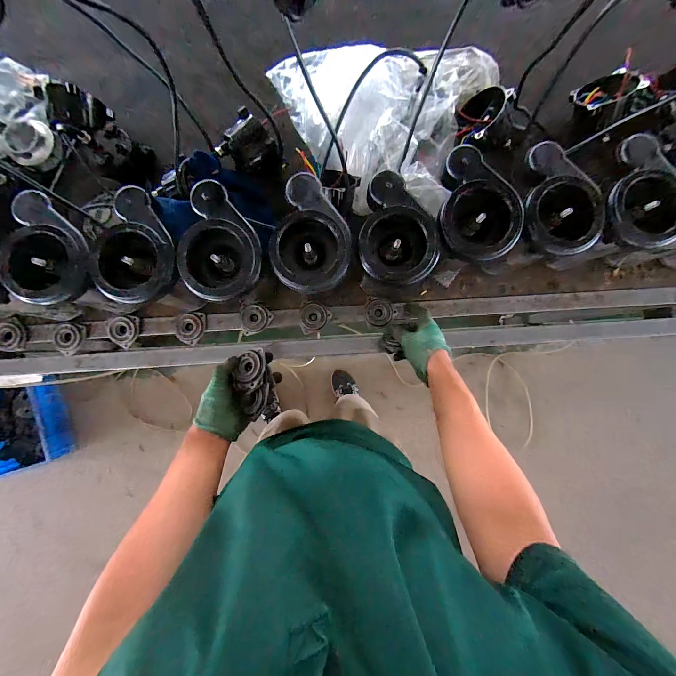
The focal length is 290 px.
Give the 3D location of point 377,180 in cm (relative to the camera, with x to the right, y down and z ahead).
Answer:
(5.8, -23.0, 42.2)

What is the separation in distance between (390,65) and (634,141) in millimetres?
381

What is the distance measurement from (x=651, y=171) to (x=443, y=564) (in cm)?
59.0

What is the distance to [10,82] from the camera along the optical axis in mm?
558

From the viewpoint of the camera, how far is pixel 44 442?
4.134ft

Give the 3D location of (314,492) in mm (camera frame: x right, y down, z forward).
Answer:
(-25, 167, 312)

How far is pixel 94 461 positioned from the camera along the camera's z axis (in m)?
1.43

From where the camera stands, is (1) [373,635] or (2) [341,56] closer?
(1) [373,635]

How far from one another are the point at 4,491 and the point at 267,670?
1.99 metres

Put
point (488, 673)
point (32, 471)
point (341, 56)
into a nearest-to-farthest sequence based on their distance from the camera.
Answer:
point (488, 673) → point (341, 56) → point (32, 471)

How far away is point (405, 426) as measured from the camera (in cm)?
135.1

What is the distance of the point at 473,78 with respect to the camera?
21.87 inches

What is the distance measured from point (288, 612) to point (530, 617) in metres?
0.16

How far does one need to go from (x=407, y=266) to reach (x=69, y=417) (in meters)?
1.69

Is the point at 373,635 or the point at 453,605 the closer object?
the point at 373,635

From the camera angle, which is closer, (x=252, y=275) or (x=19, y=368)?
(x=252, y=275)

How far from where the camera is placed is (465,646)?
16.7 centimetres

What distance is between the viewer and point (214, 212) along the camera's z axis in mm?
420

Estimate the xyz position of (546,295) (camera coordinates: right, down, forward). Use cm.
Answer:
(43.2, -8.7, 59.9)

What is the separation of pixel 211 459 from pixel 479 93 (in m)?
0.81

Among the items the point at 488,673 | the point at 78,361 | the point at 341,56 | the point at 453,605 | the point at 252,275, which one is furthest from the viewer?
the point at 78,361

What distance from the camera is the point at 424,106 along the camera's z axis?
19.55 inches

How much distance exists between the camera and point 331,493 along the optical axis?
0.31 m
